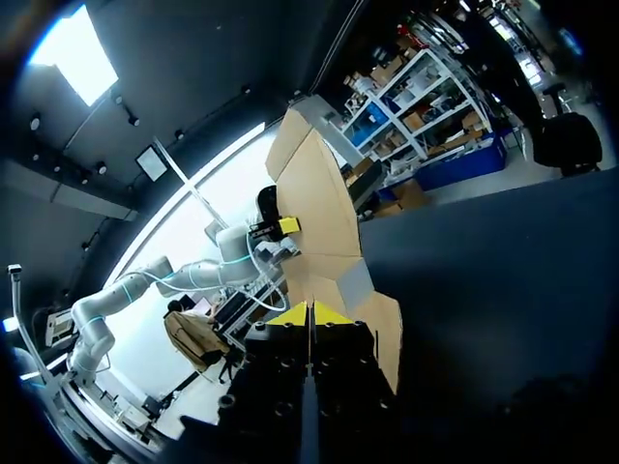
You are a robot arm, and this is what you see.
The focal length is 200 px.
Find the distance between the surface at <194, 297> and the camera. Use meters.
2.927 m
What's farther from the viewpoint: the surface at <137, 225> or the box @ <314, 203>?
the surface at <137, 225>
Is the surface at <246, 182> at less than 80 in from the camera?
no
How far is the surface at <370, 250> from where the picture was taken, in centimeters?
59.8 cm
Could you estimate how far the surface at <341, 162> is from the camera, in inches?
141.0 in
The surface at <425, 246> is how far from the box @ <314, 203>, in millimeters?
296 mm
